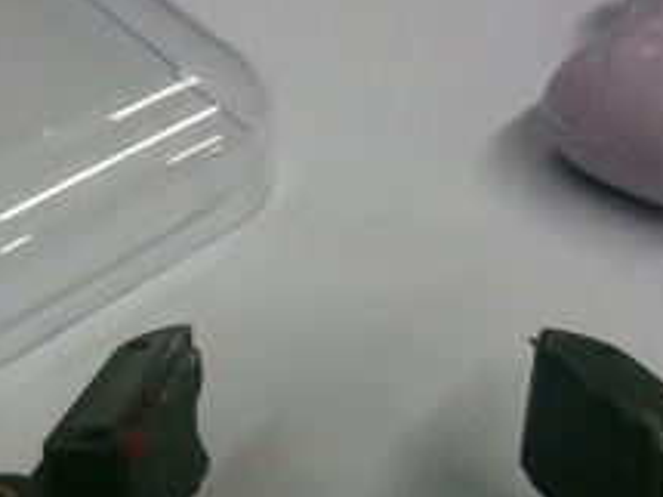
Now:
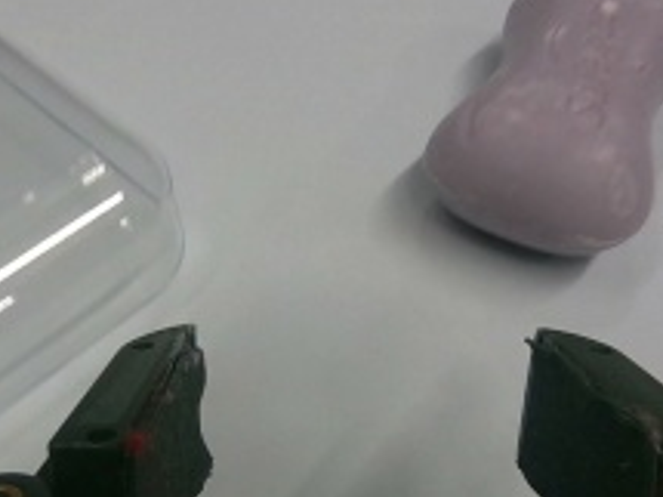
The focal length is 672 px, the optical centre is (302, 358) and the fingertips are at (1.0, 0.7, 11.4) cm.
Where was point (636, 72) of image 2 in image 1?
out of view
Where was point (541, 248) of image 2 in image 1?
out of view
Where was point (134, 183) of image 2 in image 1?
[221, 108]
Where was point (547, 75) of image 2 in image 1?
out of view
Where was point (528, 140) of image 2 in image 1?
out of view
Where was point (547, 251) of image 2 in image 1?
out of view
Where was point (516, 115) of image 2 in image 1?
[658, 49]
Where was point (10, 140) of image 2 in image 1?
[92, 52]
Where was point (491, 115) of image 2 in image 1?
[629, 48]
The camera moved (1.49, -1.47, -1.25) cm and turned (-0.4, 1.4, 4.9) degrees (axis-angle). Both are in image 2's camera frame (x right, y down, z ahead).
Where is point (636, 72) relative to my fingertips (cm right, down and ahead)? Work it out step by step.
Match in image 1: out of view, so can't triangulate
Depth by eye: about 15.2 cm
Right of the camera = (x - centre x) * depth / focal length = (636 - 302) * 15.2 / 672 = 7.6 cm
Down from the camera = (y - centre y) * depth / focal length = (72 - 358) * 15.2 / 672 = -6.5 cm
From the fingertips = (right, down, depth) - fingertips = (7.6, -6.5, 15.2) - (1.0, 0.7, 11.4) = (6.6, -7.2, 3.8) cm
Would closing now pinch that exact spot? no
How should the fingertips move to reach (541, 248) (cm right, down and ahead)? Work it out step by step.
Match in image 1: out of view, so can't triangulate
Depth by eye: about 14.8 cm
Right of the camera = (x - centre x) * depth / focal length = (541 - 302) * 14.8 / 672 = 5.3 cm
Down from the camera = (y - centre y) * depth / focal length = (248 - 358) * 14.8 / 672 = -2.4 cm
From the fingertips = (right, down, depth) - fingertips = (5.3, -2.4, 14.8) - (1.0, 0.7, 11.4) = (4.3, -3.1, 3.4) cm
Would closing now pinch that exact spot? no
